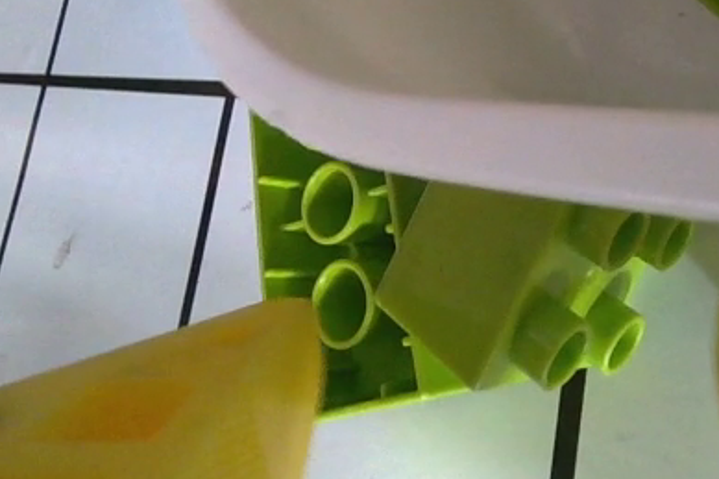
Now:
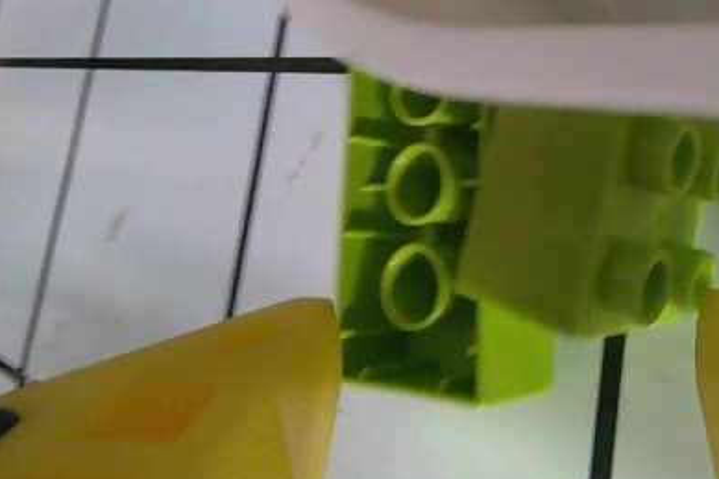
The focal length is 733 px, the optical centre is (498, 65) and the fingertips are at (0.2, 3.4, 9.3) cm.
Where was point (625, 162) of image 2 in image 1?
[573, 225]
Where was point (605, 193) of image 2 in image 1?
[540, 246]
